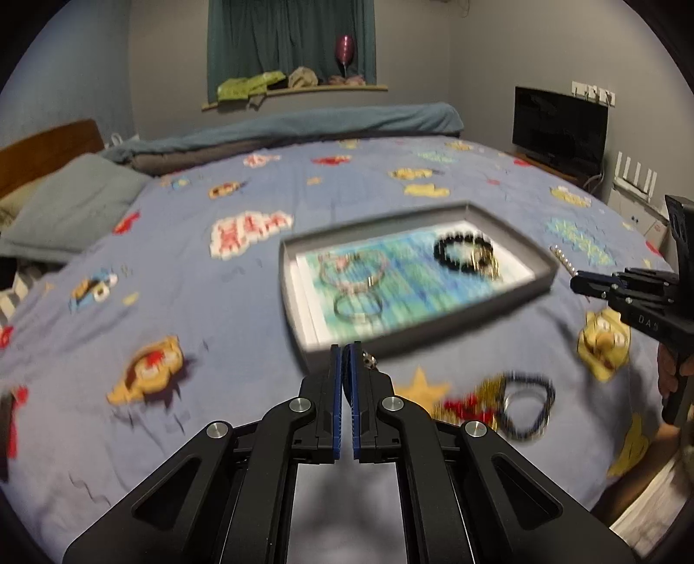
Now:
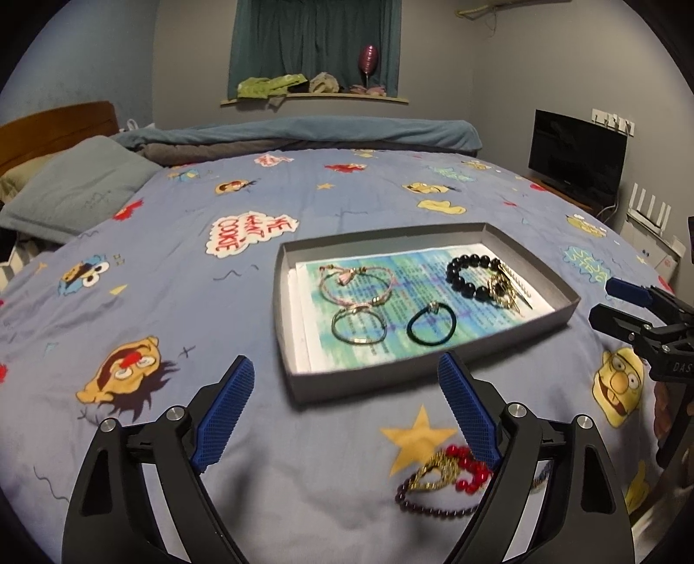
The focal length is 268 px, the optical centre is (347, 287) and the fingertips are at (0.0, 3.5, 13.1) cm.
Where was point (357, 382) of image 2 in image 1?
[360, 352]
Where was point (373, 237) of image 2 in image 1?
[365, 226]
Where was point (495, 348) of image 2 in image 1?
[481, 314]
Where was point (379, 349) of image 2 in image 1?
[377, 323]
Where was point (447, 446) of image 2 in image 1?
[444, 399]
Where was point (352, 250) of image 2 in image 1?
[346, 238]
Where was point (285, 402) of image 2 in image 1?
[300, 376]
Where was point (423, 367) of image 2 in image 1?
[416, 336]
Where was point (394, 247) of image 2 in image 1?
[384, 233]
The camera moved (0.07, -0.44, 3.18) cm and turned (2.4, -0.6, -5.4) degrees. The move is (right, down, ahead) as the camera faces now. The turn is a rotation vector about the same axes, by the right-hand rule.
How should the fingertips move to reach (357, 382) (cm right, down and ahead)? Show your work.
Same point in image 1: (360, 352)
Lens distortion: too large to triangulate
Estimated depth ≈ 16.7 cm
Right of the camera ≈ 0.6 cm
Down from the camera ≈ 6.2 cm
Offset = (right, down, depth) − fingertips = (0.6, 6.2, 16.7) − (0.0, 3.5, 13.1) = (0.6, 2.7, 3.6) cm
Between the fingers? no
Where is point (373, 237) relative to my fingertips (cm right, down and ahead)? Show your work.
Same point in image 1: (365, 226)
Lens distortion: small
Without the rotation = (365, 226) rotated by (-2.4, 0.6, 5.4) degrees = (373, 240)
Disparity in y = 240 − 237 = 3 px, too small to triangulate
Estimated depth ≈ 32.5 cm
Right of the camera = (x − centre x) × depth ÷ focal length = (373 − 347) × 32.5 ÷ 268 = 3.2 cm
Down from the camera = (y − centre y) × depth ÷ focal length = (237 − 287) × 32.5 ÷ 268 = -6.1 cm
Offset = (right, down, depth) − fingertips = (3.2, -6.1, 32.5) − (0.0, 3.5, 13.1) = (3.2, -9.6, 19.4) cm
Between the fingers? no
